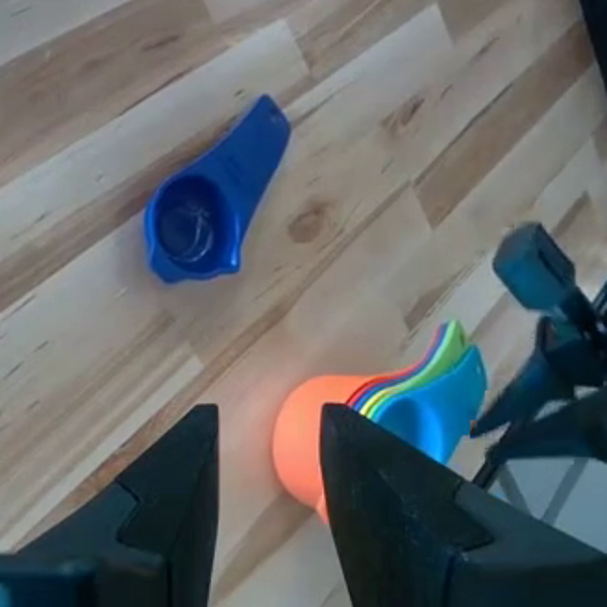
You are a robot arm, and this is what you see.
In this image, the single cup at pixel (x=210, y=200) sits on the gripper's left.
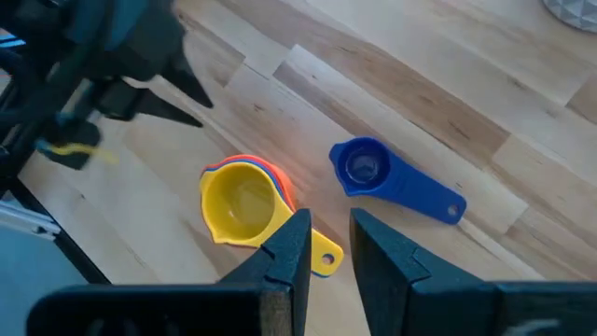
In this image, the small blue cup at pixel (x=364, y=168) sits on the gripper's right.
